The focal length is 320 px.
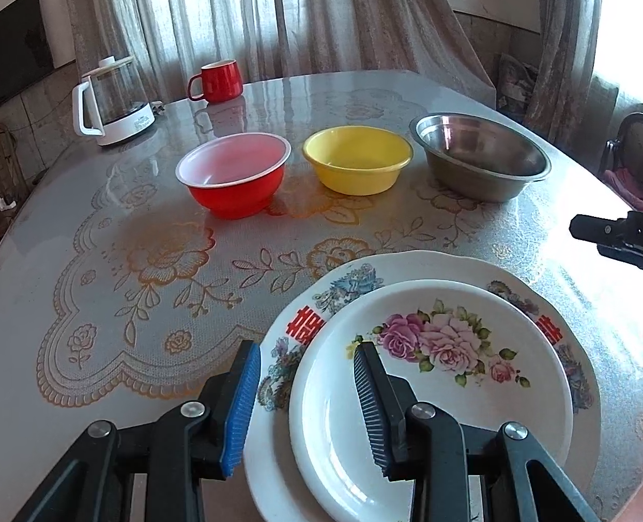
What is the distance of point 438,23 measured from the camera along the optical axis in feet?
4.63

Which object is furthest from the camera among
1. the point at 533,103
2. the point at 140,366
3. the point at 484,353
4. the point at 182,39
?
the point at 533,103

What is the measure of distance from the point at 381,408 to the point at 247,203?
240mm

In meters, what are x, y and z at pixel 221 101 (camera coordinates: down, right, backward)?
(-0.351, -0.215, -0.611)

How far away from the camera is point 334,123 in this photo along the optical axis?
0.47m

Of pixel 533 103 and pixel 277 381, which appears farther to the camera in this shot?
pixel 533 103

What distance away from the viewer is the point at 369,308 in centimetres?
18.0

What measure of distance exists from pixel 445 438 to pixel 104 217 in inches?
16.27

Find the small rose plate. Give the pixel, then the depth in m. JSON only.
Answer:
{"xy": [432, 385], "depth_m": 0.164}

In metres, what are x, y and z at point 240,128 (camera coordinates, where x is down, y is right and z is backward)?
(-0.222, -0.133, -0.486)

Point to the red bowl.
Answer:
[233, 182]

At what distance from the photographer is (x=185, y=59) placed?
4.446 ft

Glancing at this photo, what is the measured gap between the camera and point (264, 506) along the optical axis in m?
0.10

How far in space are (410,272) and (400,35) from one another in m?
1.76

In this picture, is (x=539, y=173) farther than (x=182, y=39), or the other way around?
(x=182, y=39)

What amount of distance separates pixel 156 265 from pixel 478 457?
281mm

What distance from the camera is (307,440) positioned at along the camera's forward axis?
0.12 meters

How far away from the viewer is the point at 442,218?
11.61 inches

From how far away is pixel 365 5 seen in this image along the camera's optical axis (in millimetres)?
1299

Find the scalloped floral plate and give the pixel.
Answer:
(562, 422)
